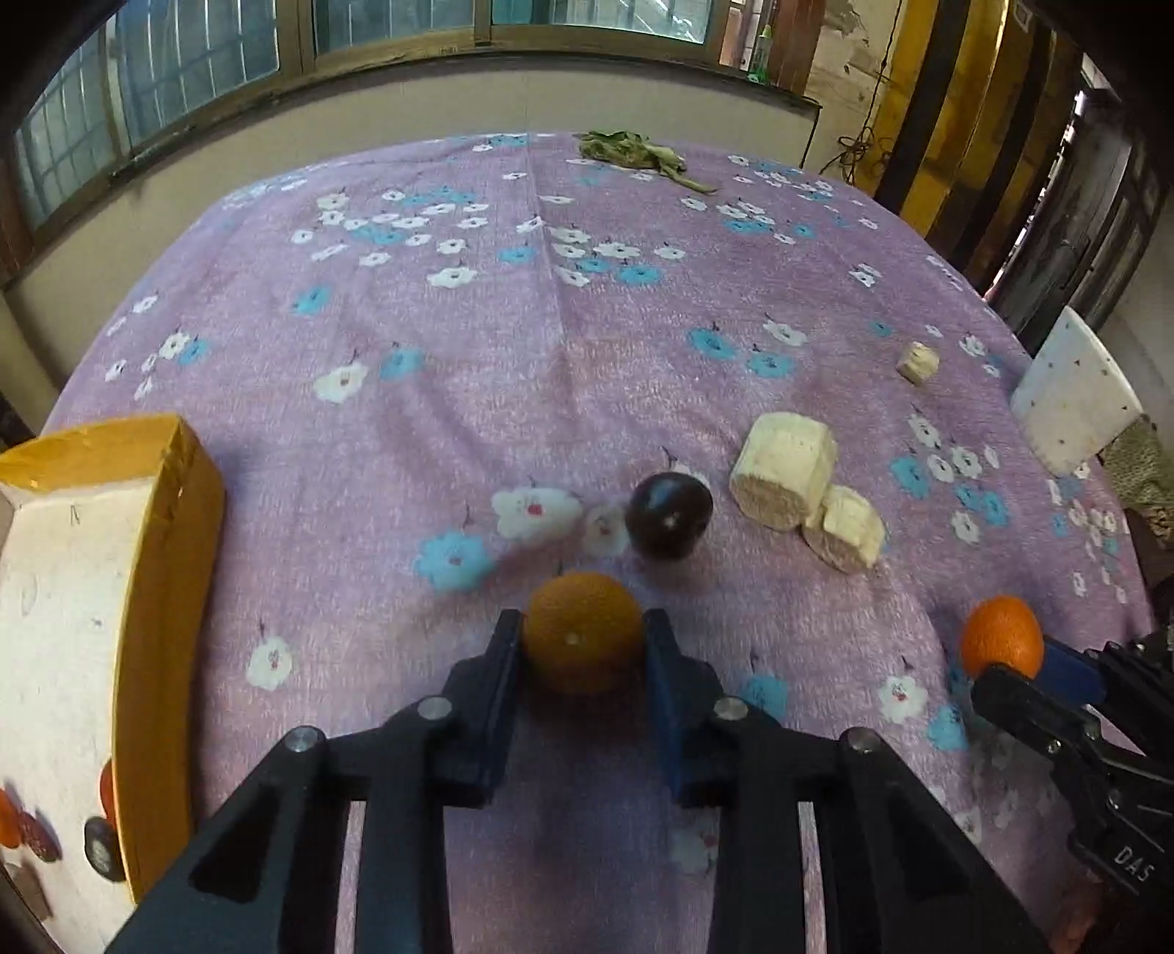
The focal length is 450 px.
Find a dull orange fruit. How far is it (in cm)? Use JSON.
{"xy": [584, 632], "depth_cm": 10.2}
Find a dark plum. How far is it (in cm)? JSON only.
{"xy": [668, 516], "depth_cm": 12.9}
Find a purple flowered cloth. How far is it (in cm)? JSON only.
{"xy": [514, 353], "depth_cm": 18.2}
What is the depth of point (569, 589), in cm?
10.9
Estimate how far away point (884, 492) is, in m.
0.16
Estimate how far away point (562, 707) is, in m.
0.12
